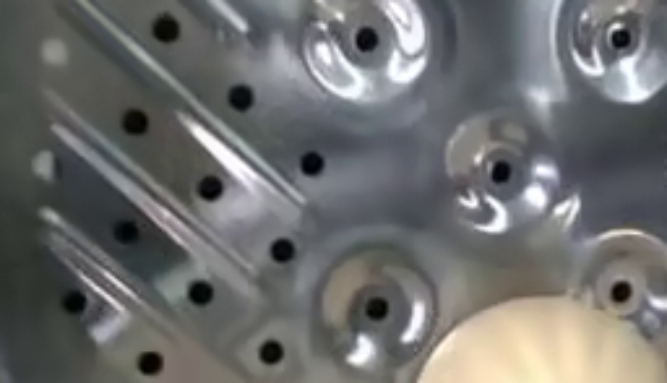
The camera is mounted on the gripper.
[request] Calculate the distance from the steamer at (56, 186) to the surface at (212, 329). Reply in plain English.
[reply] Going straight from the steamer at (56, 186) to the surface at (212, 329) covers 5.2 cm.
[request] camera to the steamer at (56, 186) distance pls
Reply in plain English.
[reply] The camera sees the steamer at (56, 186) at a depth of 22.7 cm.
[request] In the actual world, the surface at (392, 191) is how far from the surface at (368, 345)? Reply in plain English.
[reply] In the real scene, the surface at (392, 191) and the surface at (368, 345) are separated by 4.3 cm, point to point.
[request] Give me the range from the camera to the surface at (308, 233). Reply in plain English.
[reply] From where the picture was taken, the surface at (308, 233) is about 23.3 cm away.
[request] What's the range from the camera to the surface at (392, 191)? Reply in plain English.
[reply] The camera sees the surface at (392, 191) at a depth of 23.4 cm.
[request] Determine the distance from the surface at (618, 191) to the surface at (655, 256). Reply in plain English.
[reply] Straight-line distance, the surface at (618, 191) to the surface at (655, 256): 2.3 cm.
